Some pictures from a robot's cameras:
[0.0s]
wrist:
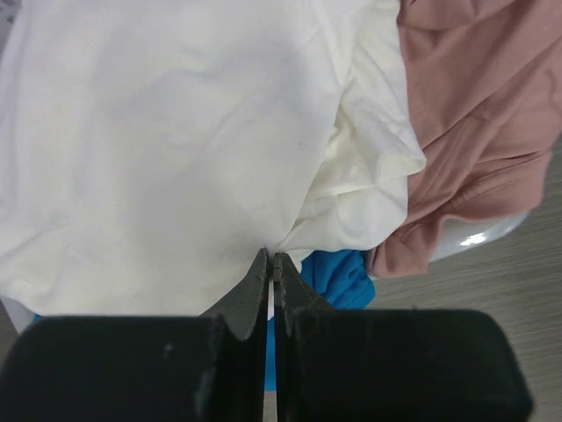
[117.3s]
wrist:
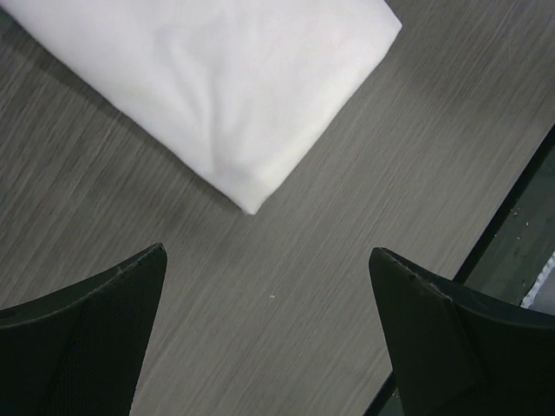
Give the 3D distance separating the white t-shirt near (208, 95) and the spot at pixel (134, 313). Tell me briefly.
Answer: That's roughly 125 mm.
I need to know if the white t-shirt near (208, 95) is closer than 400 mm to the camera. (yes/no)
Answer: yes
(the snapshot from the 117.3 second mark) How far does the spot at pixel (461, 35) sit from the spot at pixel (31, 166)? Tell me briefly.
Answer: Straight line: 319 mm.
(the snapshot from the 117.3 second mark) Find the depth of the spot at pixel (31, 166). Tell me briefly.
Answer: 183 mm, roughly.
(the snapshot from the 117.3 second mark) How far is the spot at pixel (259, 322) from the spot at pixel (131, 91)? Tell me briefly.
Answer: It's about 186 mm.
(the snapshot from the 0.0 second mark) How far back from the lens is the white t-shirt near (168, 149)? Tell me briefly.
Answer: It's 169 mm away.
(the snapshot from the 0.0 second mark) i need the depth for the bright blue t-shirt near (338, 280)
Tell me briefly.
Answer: It's 190 mm away.
